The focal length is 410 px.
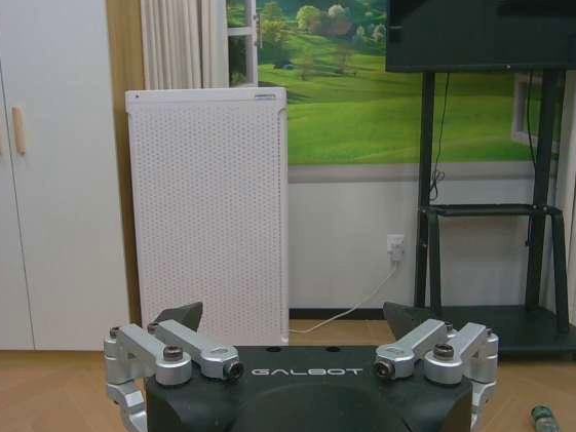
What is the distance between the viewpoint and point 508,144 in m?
1.877

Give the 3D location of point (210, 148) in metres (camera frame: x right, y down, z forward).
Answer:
(-0.266, -0.232, 1.389)

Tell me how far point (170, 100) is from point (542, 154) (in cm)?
156.4

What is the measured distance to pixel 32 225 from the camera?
1.468 m

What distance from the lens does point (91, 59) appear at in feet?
4.495

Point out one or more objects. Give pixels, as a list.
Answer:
- small clear-green bottle [548,426]

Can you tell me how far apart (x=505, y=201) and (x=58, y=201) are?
1.920 m

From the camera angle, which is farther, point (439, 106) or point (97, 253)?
point (439, 106)

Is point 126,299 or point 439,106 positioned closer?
point 126,299

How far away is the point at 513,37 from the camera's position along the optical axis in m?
1.572

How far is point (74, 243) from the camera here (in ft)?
4.850

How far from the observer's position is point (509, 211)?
64.90 inches

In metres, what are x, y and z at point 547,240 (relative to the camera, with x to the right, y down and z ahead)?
(1.184, 0.113, 1.879)

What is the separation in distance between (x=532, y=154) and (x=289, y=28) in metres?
1.238

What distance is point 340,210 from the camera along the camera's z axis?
6.363 feet

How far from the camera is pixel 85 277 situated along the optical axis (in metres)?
1.499

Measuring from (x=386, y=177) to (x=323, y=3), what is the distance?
0.823 meters
